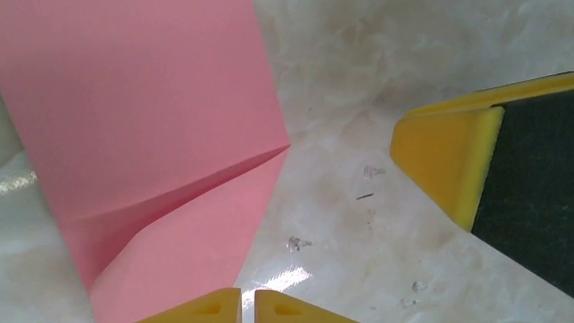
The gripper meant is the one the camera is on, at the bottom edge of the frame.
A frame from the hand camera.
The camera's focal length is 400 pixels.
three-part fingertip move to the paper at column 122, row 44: Left 4.8 centimeters, then up 4.7 centimeters, then forward 8.4 centimeters
